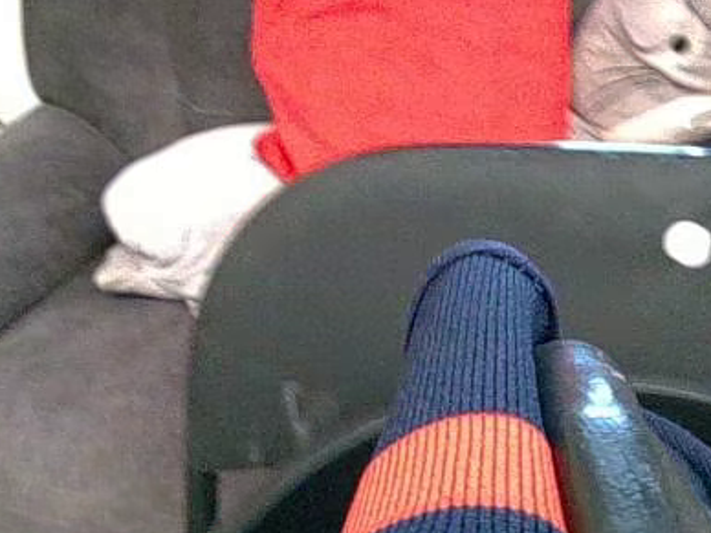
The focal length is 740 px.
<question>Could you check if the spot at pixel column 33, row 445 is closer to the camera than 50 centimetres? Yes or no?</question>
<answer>no</answer>
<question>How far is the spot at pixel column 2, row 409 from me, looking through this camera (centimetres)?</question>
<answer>74.5 centimetres</answer>
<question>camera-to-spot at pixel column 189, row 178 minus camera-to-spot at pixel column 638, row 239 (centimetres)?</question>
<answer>43.7 centimetres</answer>
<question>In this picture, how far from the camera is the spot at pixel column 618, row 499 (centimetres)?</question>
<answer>5.9 centimetres</answer>
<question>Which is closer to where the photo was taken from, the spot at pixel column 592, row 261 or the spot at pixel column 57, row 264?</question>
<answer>the spot at pixel column 592, row 261</answer>
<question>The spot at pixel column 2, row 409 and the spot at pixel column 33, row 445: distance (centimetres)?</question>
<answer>6.0 centimetres</answer>
